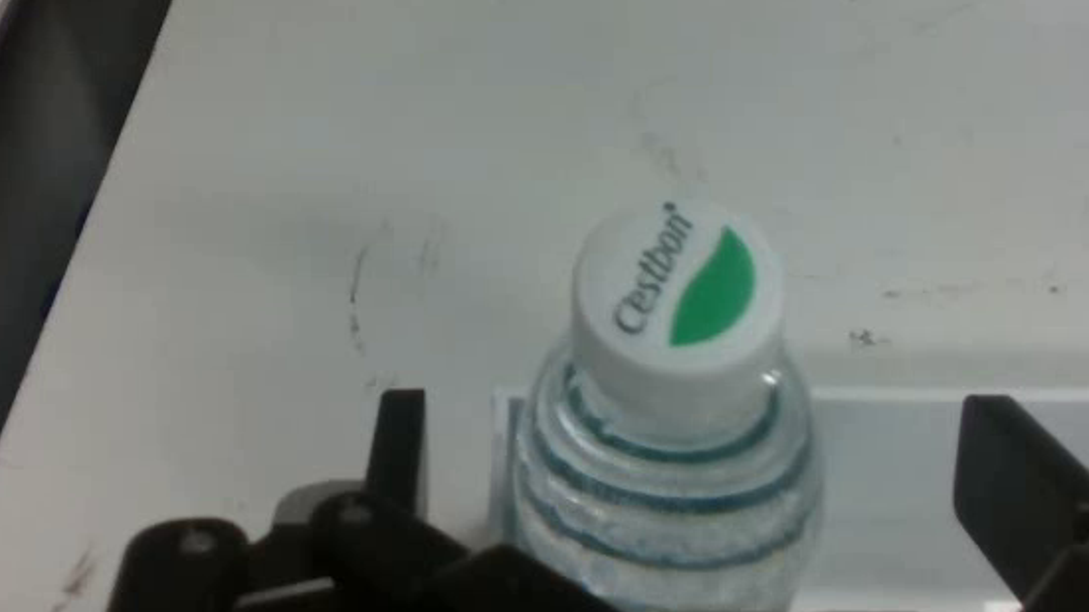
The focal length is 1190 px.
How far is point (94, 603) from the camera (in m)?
0.353
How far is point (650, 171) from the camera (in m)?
0.425
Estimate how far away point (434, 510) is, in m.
0.360
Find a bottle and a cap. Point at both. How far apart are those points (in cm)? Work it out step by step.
Bottle: pixel (666, 484), depth: about 20.7 cm
Cap: pixel (678, 280), depth: about 18.0 cm
Gap across the image: about 3.7 cm
Depth gap = 20.7 - 18.0 = 2.7 cm
Straight-line distance = sqrt(gap across the image^2 + depth gap^2) = sqrt(3.7^2 + 2.7^2) = 4.6 cm
